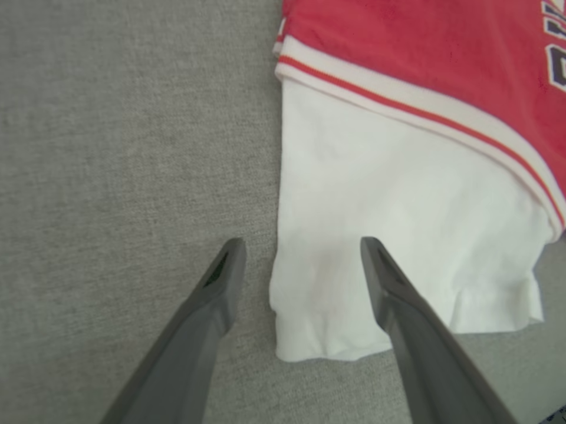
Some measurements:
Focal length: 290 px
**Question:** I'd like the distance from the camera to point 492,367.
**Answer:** 155mm

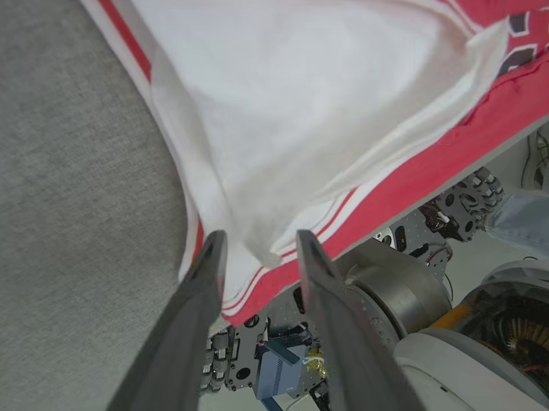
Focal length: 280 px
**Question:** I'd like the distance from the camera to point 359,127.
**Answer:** 149mm

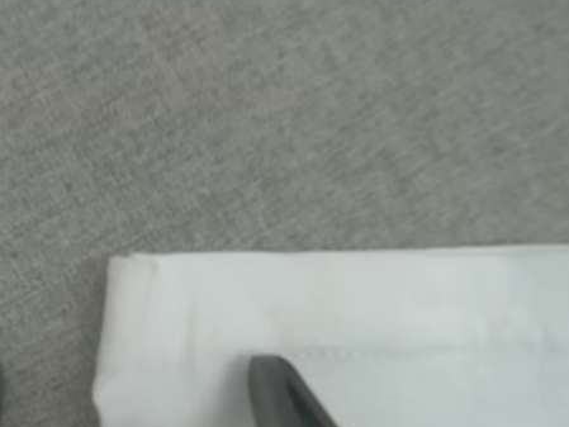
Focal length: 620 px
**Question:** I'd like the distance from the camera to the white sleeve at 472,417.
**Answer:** 115mm

